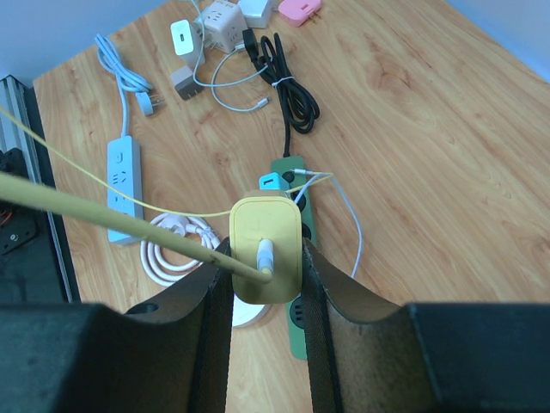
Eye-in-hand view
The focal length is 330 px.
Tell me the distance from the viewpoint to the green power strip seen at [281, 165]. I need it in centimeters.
44.6 centimeters
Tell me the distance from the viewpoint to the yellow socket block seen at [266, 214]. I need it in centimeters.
12.5 centimeters
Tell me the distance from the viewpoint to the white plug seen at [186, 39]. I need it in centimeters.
53.4 centimeters
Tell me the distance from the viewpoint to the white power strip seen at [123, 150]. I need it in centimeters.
52.0 centimeters
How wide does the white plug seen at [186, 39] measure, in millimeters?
45 millimeters
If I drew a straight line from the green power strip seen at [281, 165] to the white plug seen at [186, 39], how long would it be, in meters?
0.277 meters
